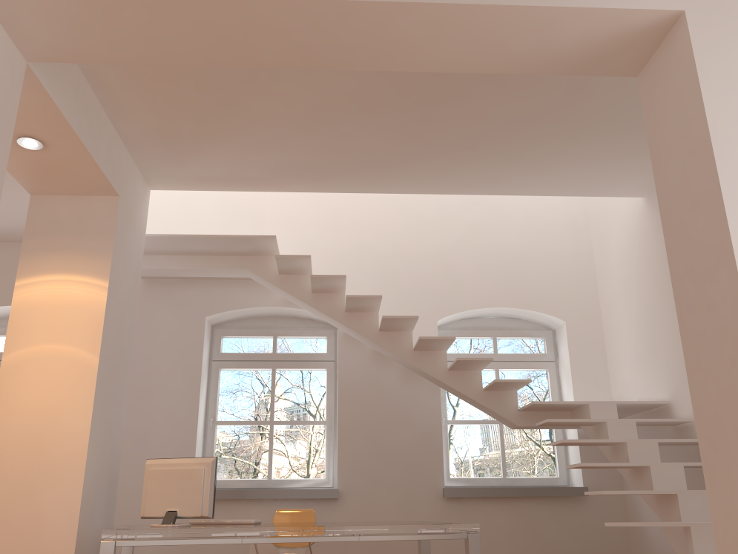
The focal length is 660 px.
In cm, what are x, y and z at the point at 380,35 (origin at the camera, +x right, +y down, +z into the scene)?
(6, -116, 315)

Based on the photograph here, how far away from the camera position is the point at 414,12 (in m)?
3.01

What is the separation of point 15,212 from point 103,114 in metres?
2.13

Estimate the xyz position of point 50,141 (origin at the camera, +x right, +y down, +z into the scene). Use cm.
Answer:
(-196, -83, 404)

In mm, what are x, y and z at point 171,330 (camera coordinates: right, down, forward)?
(-1922, 524, 6408)

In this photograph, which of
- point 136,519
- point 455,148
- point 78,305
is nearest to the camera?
point 78,305

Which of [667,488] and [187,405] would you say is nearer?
[667,488]

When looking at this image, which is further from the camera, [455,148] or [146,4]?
[455,148]

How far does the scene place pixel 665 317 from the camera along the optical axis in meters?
5.39

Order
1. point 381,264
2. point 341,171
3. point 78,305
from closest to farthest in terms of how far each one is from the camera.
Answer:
1. point 78,305
2. point 341,171
3. point 381,264

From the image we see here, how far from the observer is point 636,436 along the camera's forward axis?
4.89m

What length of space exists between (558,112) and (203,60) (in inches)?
96.1

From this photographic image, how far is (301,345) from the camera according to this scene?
8.56 metres

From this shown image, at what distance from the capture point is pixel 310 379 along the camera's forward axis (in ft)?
27.7

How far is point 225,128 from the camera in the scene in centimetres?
466

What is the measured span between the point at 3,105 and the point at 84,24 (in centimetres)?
54

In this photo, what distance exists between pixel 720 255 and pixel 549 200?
4463mm

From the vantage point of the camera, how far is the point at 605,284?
6590 mm

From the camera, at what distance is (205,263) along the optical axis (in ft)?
19.5

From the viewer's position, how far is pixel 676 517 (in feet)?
12.8

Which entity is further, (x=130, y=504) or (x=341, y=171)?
(x=130, y=504)

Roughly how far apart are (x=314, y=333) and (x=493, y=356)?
1.88 m

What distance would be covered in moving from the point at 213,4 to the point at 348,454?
430 cm
